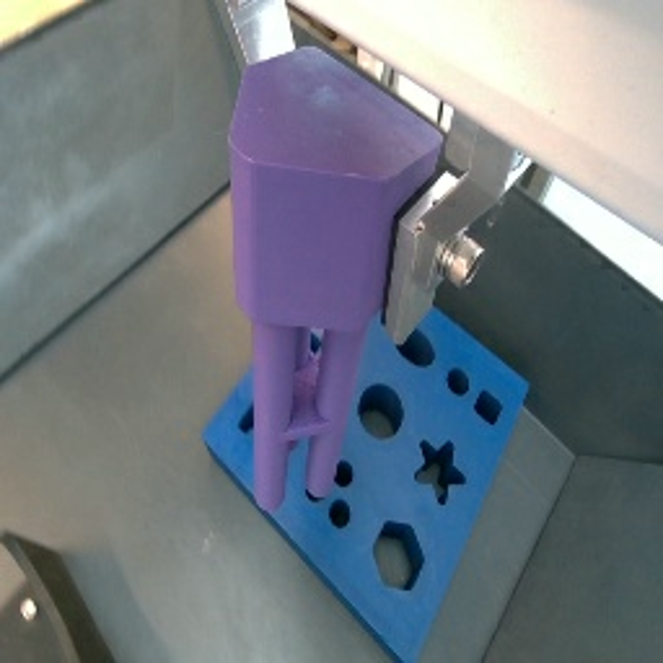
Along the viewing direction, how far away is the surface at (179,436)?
The depth is 42.4 centimeters.

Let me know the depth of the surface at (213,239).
The surface at (213,239) sits about 52.7 centimeters away.

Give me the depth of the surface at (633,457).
It's 38.6 centimeters away.

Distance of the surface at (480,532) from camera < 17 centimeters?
No.

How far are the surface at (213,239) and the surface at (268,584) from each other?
Best guess: 32.1 centimeters.

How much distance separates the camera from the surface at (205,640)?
It's 35.2 centimeters away.

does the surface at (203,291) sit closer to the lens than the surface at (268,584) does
No.

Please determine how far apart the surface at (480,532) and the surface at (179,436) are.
Best guess: 31.3 centimeters.

